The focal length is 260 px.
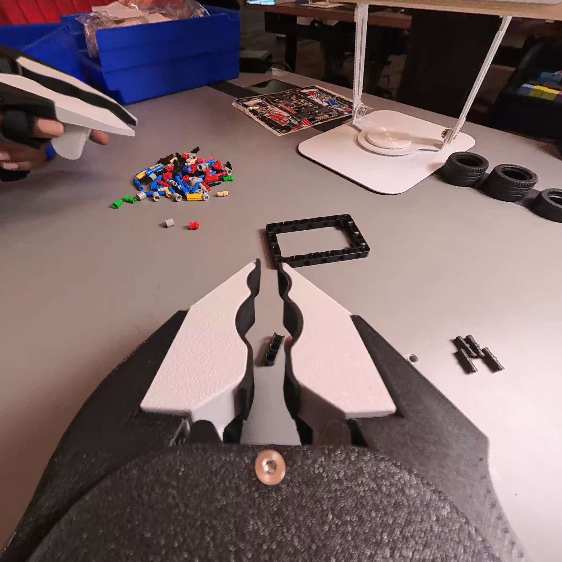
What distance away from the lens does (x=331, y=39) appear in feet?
5.260

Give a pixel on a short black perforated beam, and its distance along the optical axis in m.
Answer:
(272, 348), 0.177 m

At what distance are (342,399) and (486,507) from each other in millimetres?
31

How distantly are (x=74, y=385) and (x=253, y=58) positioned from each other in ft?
2.362

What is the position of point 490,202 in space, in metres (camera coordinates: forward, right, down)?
(0.299, 0.234, -0.087)

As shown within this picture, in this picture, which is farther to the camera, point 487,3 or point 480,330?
point 487,3

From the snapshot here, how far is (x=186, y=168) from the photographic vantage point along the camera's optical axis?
323mm

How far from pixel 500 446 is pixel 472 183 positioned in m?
0.285

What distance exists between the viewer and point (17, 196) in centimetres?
29.4

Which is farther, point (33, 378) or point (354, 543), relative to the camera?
point (33, 378)

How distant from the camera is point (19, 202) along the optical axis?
0.942 feet

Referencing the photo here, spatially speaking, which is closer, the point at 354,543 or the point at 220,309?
the point at 354,543

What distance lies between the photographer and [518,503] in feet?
0.433

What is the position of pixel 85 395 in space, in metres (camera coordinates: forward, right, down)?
(0.158, -0.126, 0.074)

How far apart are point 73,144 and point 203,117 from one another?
0.825ft

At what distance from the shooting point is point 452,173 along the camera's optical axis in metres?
0.314

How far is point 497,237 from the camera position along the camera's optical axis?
10.27 inches

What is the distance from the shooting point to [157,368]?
0.234 ft
